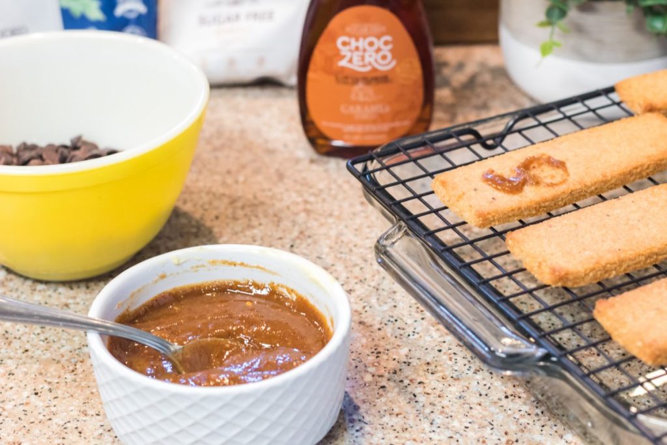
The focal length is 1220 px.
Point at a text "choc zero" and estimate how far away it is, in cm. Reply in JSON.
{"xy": [366, 53], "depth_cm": 63.2}
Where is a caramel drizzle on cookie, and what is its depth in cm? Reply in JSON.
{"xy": [527, 174], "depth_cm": 52.2}
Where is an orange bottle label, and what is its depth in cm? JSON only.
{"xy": [364, 77], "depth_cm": 63.8}
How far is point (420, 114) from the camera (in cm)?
65.8
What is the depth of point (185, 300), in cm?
51.0
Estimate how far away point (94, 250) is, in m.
0.547
